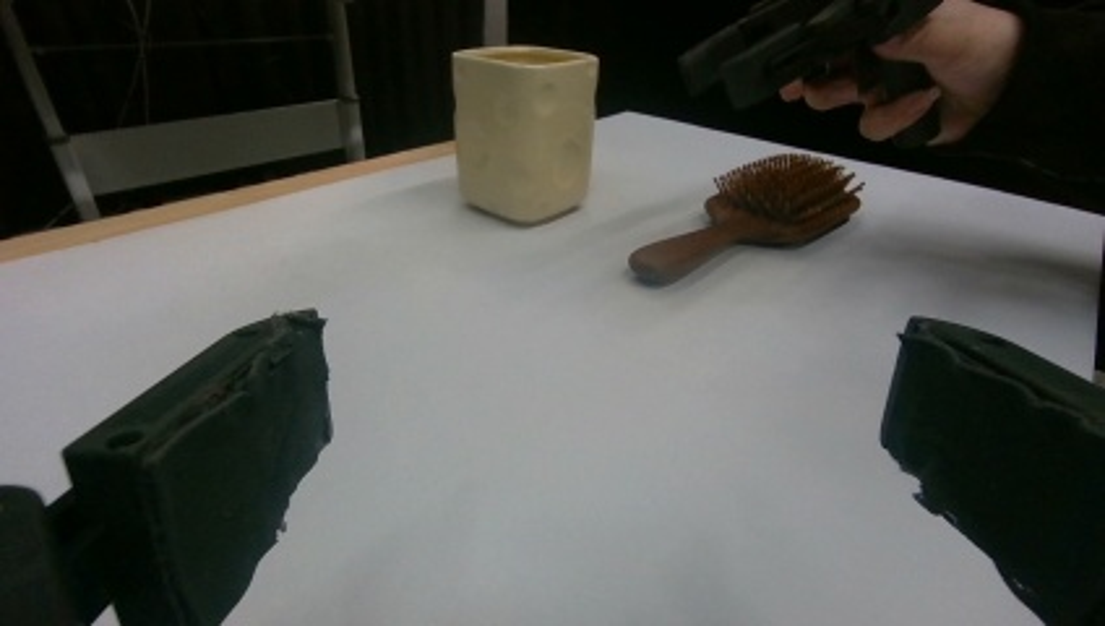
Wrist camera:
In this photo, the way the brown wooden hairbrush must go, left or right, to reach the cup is left.
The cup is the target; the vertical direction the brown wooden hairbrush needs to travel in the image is up.
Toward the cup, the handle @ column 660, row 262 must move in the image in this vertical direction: up.
